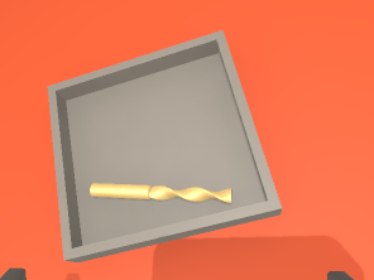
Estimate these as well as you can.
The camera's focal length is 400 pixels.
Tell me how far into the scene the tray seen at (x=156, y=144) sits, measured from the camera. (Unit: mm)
195 mm

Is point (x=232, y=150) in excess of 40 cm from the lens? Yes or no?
No

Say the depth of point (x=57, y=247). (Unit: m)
0.19 m

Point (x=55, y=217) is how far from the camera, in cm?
19 cm

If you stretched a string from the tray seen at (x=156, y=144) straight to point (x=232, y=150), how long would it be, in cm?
4 cm

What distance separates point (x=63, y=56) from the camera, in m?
0.23 m

